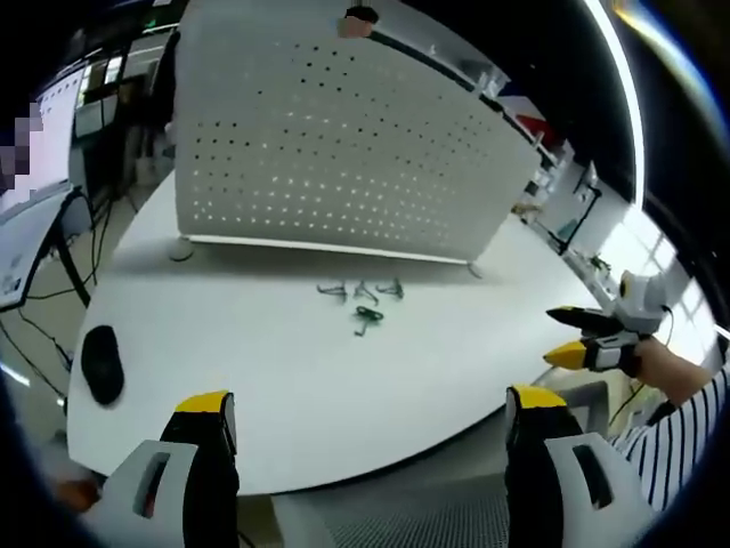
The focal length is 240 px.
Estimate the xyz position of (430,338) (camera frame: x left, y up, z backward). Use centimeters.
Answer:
(-10.4, -9.8, -38.6)

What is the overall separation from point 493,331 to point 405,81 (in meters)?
0.496

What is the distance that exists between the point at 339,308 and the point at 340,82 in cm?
33.3

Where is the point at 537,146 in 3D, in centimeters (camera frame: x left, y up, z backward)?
(-254.9, 199.9, -256.6)

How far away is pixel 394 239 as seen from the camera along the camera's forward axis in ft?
1.630

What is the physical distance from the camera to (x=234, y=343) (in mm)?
260

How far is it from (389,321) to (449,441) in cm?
21.0

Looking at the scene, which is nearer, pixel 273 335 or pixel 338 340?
pixel 273 335

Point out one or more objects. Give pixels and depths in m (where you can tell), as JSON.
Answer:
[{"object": "white perforated mounting plate", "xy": [342, 148], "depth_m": 0.327}, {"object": "black mouse", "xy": [100, 363]}, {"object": "white table", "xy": [285, 365], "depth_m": 0.267}]

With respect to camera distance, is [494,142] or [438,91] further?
[494,142]

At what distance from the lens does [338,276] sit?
1.365 feet

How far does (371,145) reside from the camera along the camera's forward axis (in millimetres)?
335

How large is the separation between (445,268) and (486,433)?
1.278 feet

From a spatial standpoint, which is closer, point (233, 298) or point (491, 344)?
point (233, 298)

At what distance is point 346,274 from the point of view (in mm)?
429

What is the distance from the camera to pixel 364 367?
30.7 cm

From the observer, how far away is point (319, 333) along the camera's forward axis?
320 millimetres

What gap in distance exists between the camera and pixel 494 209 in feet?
1.704
